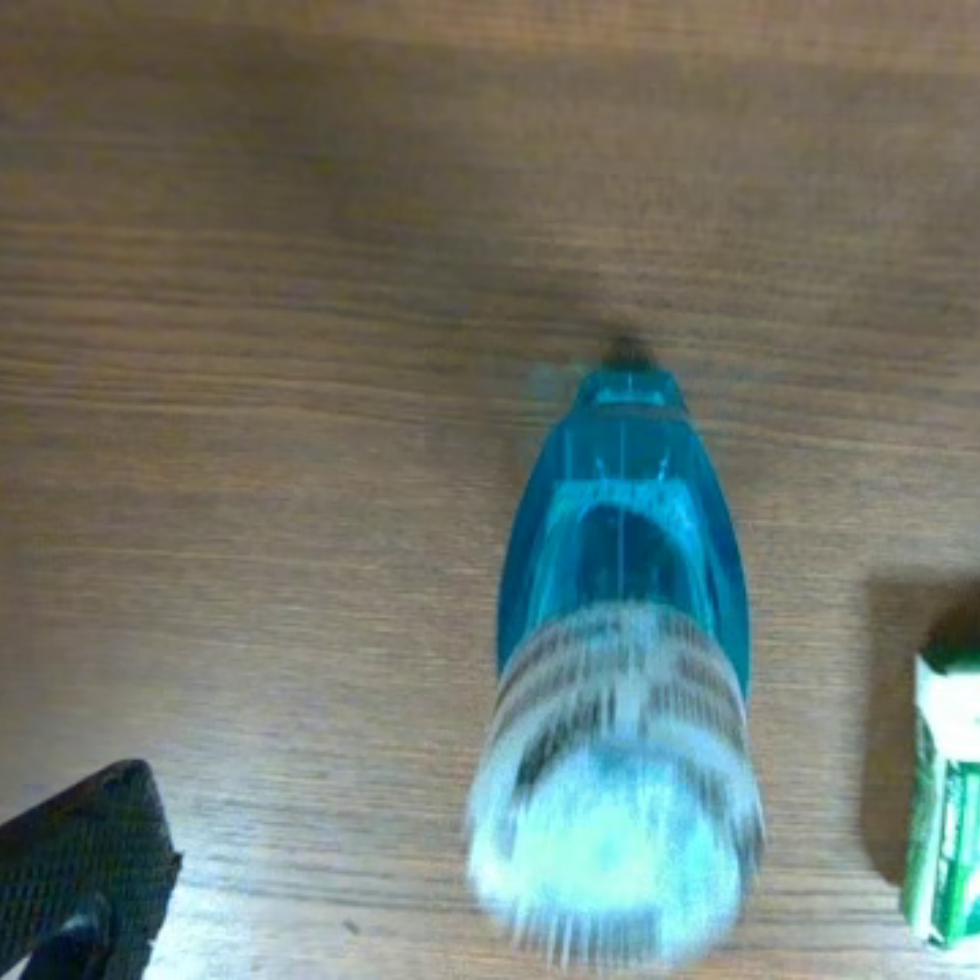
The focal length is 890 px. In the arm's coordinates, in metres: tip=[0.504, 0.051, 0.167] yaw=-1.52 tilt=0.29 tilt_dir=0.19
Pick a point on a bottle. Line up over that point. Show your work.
Bottle: at (613, 807)
Going straight down, the gripper lands at: (594, 804)
Error right in the image ≈ 0.002 m
Error up in the image ≈ 0.003 m
Image right, in the arm's axes = (cos(yaw), sin(yaw)) = (cos(-1.52), sin(-1.52)) = (0.051, -0.999)
Image up, in the arm's axes = (-sin(yaw), cos(yaw)) = (0.999, 0.051)
Move = error right × image right + error up × image up = 0.002 × (0.051, -0.999) + 0.003 × (0.999, 0.051) = (0.003, -0.002) m
New position = tip + move = (0.504, 0.051) + (0.003, -0.002) = (0.507, 0.049) m
Distance to move = √(0.003² + (-0.002)²) = 0.004 m
Already lined up (within 0.02 m)? 0.004 < 0.02, so yes
